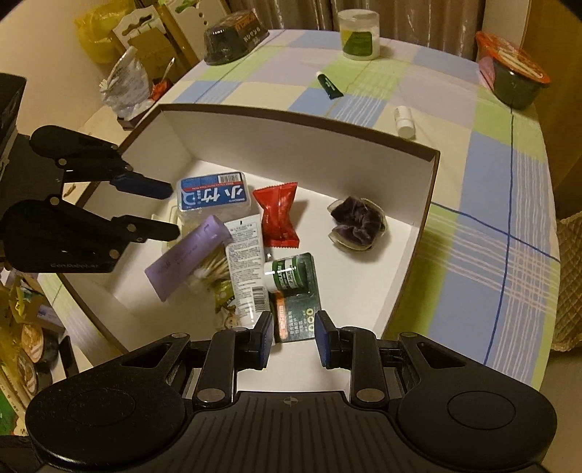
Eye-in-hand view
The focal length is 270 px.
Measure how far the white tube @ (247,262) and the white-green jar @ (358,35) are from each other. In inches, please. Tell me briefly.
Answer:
About 18.0 inches.
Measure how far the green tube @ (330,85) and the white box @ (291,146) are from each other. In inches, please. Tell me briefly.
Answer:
About 8.9 inches.
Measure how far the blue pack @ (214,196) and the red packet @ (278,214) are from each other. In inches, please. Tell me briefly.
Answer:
About 2.9 inches.
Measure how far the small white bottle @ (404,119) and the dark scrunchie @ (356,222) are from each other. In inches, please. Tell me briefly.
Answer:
About 7.3 inches.
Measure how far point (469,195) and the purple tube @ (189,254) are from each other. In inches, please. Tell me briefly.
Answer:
About 12.9 inches.
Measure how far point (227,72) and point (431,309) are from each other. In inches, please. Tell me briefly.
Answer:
About 22.9 inches.
